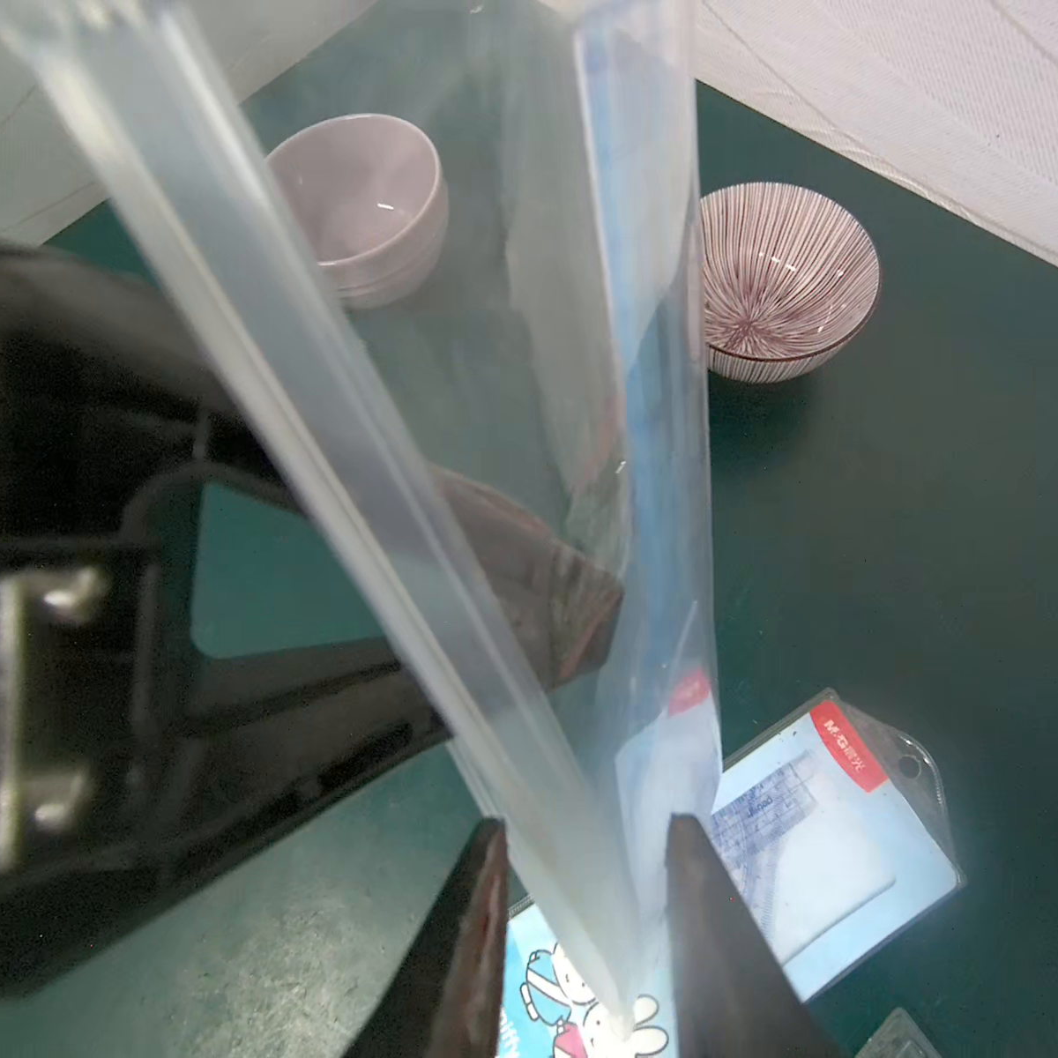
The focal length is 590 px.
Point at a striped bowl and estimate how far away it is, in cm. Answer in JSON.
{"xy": [788, 251], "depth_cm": 34.8}
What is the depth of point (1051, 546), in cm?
30.6
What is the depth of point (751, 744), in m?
0.28
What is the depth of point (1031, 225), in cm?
39.3
